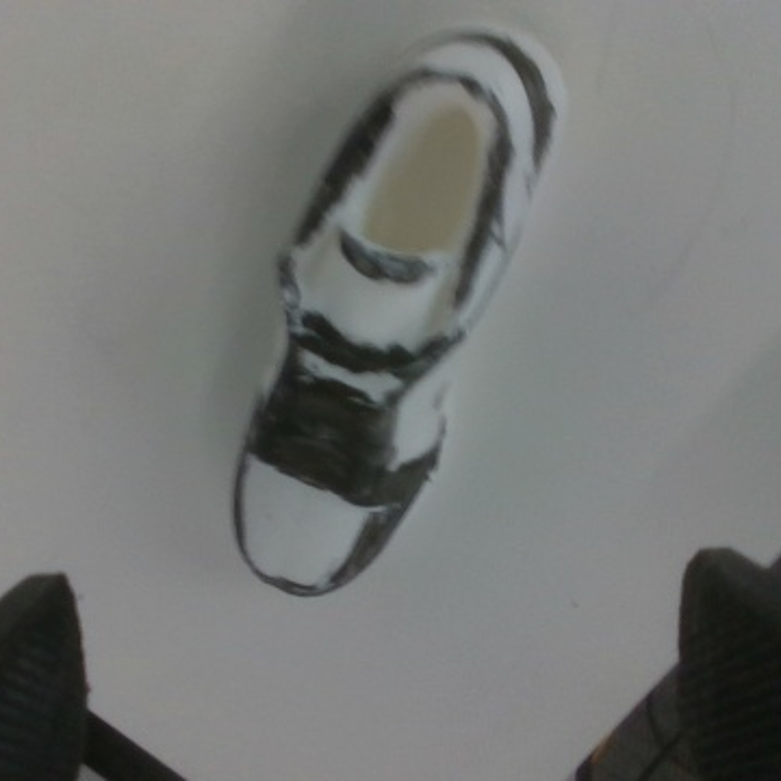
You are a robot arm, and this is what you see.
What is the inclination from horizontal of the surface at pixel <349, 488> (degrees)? 18 degrees
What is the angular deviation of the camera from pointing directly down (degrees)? 20 degrees
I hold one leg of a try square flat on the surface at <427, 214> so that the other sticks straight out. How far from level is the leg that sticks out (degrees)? 68 degrees
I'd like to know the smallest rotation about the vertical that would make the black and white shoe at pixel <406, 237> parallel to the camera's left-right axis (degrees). 70 degrees
